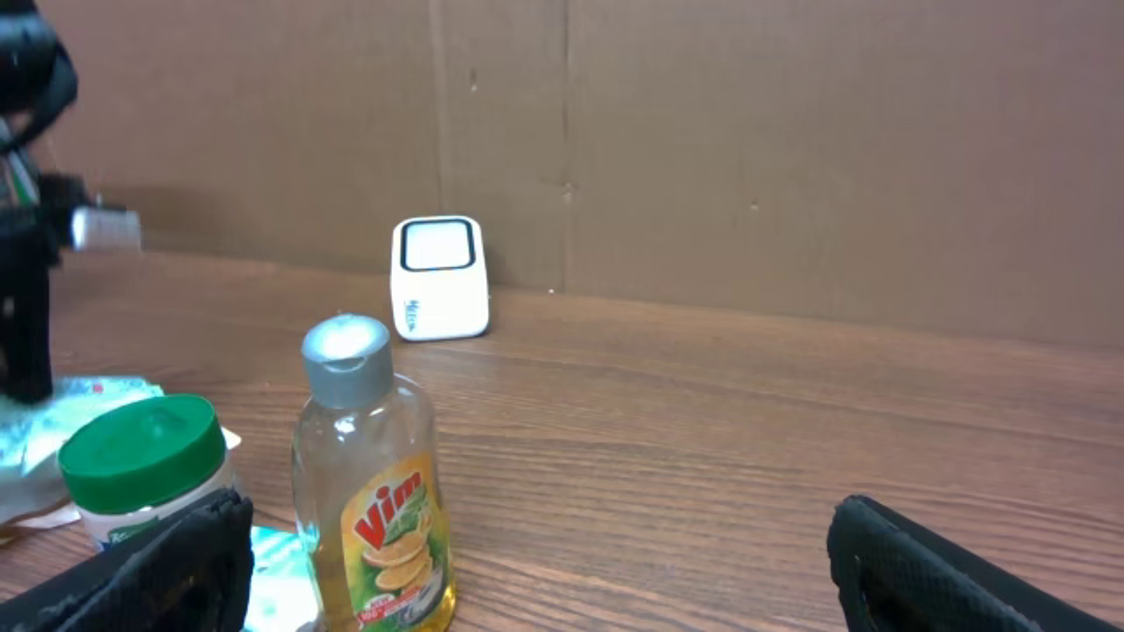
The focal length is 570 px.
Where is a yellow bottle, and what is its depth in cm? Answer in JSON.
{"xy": [373, 524], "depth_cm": 22.7}
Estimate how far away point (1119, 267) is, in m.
0.50
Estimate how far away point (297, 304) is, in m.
0.63
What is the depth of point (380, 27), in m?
0.59
